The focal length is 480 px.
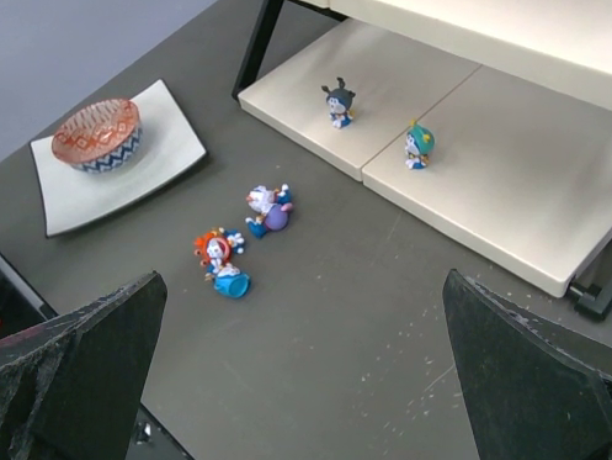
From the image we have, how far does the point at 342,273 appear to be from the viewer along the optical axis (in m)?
0.47

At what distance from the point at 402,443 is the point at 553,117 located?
361mm

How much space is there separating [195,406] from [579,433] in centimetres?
39.9

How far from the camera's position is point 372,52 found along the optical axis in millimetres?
639

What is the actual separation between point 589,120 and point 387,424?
36.5 centimetres

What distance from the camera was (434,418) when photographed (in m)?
0.38

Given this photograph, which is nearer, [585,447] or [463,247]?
[585,447]

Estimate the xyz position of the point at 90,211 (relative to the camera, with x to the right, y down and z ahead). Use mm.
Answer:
(-263, -23, 591)

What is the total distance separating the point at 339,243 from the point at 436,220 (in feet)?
0.33

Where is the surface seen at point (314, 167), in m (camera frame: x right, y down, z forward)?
(0.010, -0.074, 0.570)

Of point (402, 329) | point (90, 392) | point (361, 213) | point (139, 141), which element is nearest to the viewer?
point (90, 392)

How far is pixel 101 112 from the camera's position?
25.70 inches

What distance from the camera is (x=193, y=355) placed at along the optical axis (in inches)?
18.07

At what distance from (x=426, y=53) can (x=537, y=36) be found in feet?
1.20

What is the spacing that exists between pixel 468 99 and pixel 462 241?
0.19m

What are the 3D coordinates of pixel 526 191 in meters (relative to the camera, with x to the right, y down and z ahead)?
(0.208, -0.036, 0.449)

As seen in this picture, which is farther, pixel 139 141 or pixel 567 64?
pixel 139 141

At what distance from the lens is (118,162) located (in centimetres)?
60.3

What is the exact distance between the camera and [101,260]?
558mm

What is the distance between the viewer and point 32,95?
30.18 inches

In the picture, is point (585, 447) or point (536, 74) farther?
point (536, 74)

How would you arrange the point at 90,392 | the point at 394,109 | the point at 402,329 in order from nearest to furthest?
the point at 90,392, the point at 402,329, the point at 394,109

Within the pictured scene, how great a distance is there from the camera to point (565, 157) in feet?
1.52
